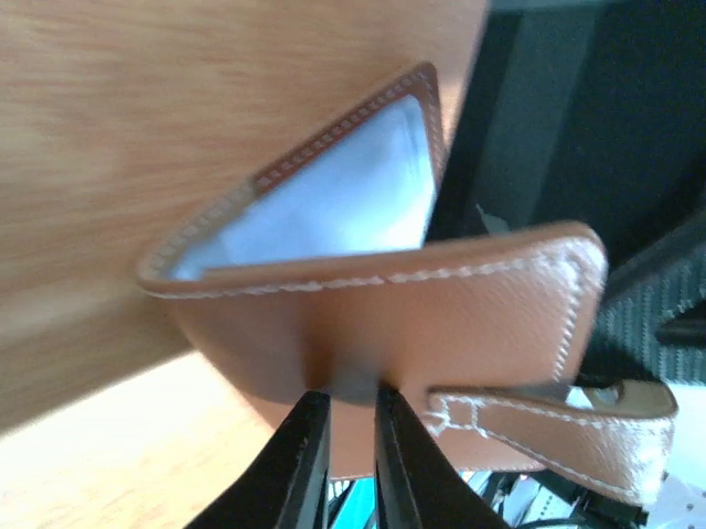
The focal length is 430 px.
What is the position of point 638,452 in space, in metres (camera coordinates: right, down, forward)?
(0.052, 0.035, 0.078)

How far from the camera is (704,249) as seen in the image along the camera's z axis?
76 millimetres

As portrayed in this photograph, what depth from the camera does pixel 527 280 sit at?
6.5 cm

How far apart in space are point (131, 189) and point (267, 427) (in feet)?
0.28

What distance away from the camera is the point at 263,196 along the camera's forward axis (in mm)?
92

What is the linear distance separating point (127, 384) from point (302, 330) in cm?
4.1

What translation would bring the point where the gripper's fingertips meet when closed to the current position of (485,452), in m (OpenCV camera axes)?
(0.030, 0.010, 0.002)

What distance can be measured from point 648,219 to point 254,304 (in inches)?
3.15

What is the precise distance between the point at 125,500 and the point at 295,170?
0.284ft

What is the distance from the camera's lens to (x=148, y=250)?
0.260ft

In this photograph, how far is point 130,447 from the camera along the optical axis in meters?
0.10

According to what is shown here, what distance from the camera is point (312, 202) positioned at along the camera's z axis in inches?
4.05

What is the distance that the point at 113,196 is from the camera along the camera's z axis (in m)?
0.07

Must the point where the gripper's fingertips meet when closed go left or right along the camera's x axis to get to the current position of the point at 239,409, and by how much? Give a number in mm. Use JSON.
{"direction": "left", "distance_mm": 30}

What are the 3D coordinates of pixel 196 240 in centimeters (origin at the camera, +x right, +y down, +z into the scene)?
(-3.0, -0.4, 8.4)

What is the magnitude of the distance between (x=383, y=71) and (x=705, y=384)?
0.316ft

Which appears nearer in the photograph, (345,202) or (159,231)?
(159,231)

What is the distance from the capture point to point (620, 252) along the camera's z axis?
0.09m

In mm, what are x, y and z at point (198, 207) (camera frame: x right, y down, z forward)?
(-29, -10, 83)

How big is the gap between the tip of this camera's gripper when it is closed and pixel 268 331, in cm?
3.1

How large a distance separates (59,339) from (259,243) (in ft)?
0.14

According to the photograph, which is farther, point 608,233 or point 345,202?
point 345,202

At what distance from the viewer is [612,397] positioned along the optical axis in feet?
0.27

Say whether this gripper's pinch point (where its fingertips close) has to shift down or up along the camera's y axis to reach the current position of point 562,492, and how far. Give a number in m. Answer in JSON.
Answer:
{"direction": "down", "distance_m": 0.221}
